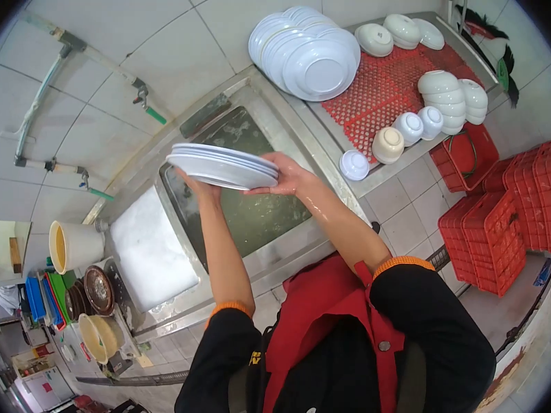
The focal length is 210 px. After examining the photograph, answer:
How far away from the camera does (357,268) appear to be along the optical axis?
35.9 cm

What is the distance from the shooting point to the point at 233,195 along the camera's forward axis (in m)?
0.73

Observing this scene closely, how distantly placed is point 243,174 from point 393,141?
0.41 metres

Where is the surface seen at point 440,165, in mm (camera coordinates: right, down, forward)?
(1249, -328, 1230)

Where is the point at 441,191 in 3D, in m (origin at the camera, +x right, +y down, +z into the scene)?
(1.275, -0.131, 1.263)

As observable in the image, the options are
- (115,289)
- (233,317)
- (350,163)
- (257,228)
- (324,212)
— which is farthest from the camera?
(115,289)

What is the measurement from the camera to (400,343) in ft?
0.55

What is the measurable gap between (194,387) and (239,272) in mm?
260

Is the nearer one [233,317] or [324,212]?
[233,317]

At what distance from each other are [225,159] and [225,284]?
9.48 inches

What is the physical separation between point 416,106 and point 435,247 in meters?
1.15

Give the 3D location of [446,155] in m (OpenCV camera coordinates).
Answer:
(1.182, -0.368, 1.079)

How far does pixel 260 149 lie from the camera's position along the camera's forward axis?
2.352 ft

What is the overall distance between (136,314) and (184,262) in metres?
0.40

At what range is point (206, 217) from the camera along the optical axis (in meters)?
0.45

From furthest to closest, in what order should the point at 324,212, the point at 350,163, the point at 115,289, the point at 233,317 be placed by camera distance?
the point at 115,289 → the point at 350,163 → the point at 324,212 → the point at 233,317

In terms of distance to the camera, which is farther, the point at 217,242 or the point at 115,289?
the point at 115,289

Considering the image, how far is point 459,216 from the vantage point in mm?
970

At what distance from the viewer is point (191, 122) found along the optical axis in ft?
2.16

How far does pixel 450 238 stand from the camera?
113.0cm

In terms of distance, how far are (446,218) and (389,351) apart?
4.860 ft

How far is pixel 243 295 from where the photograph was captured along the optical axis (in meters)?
0.39
